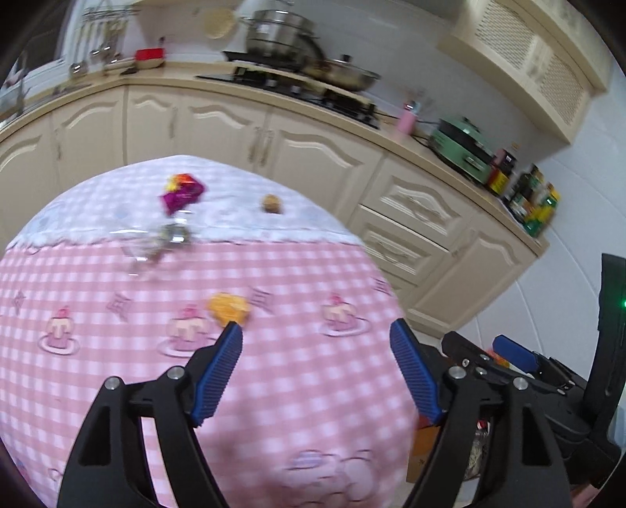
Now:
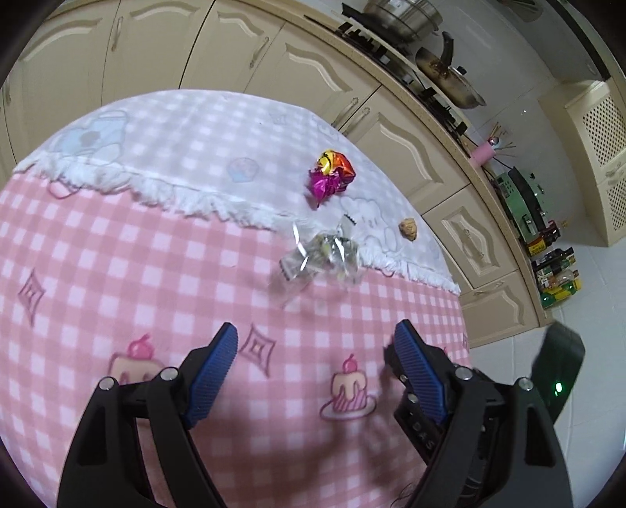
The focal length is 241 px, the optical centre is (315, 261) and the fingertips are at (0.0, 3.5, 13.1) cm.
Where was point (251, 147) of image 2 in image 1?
[130, 196]
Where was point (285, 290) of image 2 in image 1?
[140, 269]
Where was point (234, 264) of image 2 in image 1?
[110, 262]
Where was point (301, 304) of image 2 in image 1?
[150, 275]
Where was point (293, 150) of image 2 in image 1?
[160, 187]
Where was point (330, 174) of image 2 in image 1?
[174, 190]
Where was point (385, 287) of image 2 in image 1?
[235, 252]
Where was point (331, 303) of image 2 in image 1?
[174, 271]
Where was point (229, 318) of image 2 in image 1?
[104, 289]
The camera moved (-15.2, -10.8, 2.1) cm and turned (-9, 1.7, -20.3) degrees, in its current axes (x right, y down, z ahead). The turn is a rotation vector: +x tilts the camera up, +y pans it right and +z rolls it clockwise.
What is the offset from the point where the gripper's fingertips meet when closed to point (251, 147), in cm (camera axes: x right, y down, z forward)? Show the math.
In image 1: (130, 196)
Lens distortion: too large to triangulate
Depth by eye ≈ 20.8 cm
Right of the camera ≈ -6.1 cm
Down from the camera ≈ -11.0 cm
Offset = (right, down, depth) − fingertips = (-6.1, -11.0, 20.8) − (0.0, 3.5, 13.1) = (-6.1, -14.5, 7.7) cm
Would closing now pinch that exact spot? no
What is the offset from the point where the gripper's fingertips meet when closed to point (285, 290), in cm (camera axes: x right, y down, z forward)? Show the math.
In image 1: (140, 269)
Lens distortion: too large to triangulate
Depth by eye ≈ 17.0 cm
Right of the camera = (x − centre x) × depth / focal length = (285 − 315) × 17.0 / 241 = -2.1 cm
Down from the camera = (y − centre y) × depth / focal length = (290 − 261) × 17.0 / 241 = 2.0 cm
Offset = (right, down, depth) − fingertips = (-2.1, 2.0, 17.0) − (0.0, 3.5, 13.1) = (-2.1, -1.5, 3.9) cm
Would closing now pinch that exact spot? no
